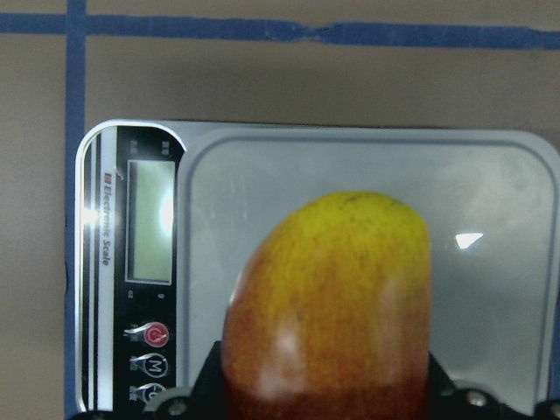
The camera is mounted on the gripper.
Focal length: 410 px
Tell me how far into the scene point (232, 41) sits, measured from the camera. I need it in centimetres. About 19.0 centimetres.
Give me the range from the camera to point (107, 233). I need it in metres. The depth is 0.181 metres.
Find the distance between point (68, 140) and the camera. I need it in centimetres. About 20.1 centimetres.
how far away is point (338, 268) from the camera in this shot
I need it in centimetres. Maybe 11.4 centimetres.
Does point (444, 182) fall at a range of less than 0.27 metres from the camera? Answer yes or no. Yes.
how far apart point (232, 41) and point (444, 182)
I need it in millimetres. The distance is about 115 millimetres.
